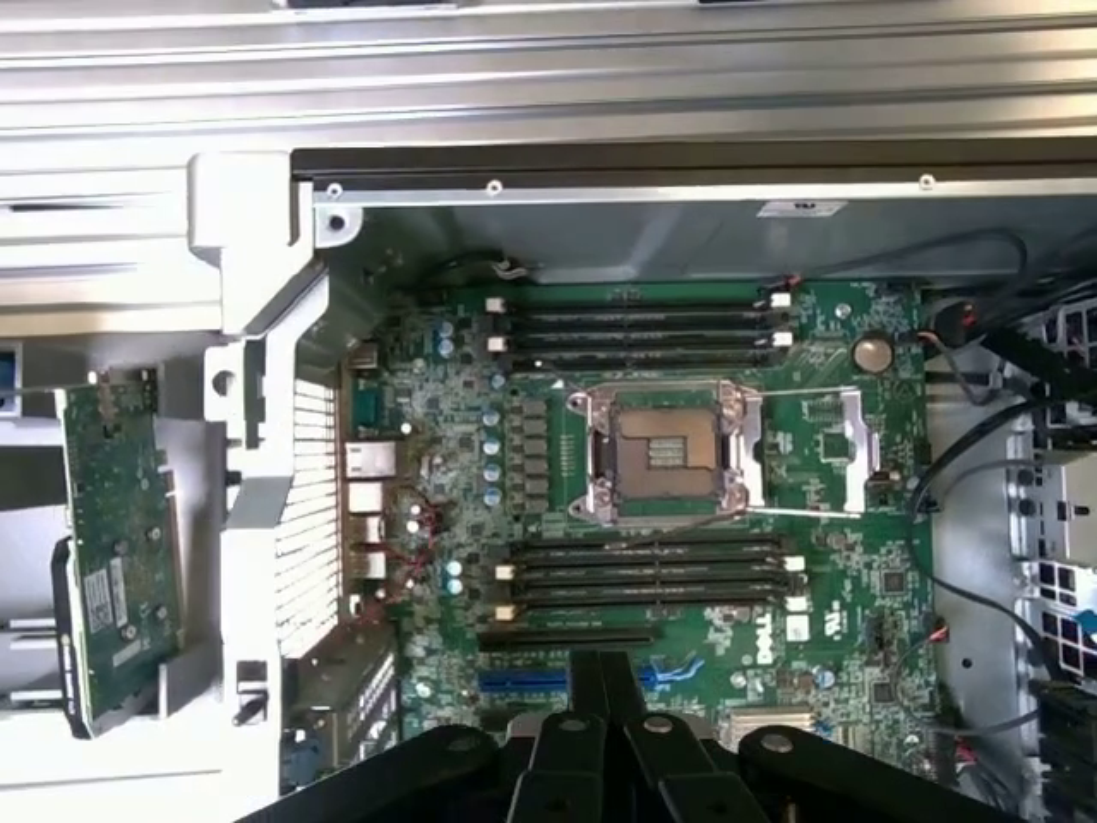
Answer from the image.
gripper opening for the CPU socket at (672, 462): 8.6 centimeters
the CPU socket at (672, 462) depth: 35.9 centimeters
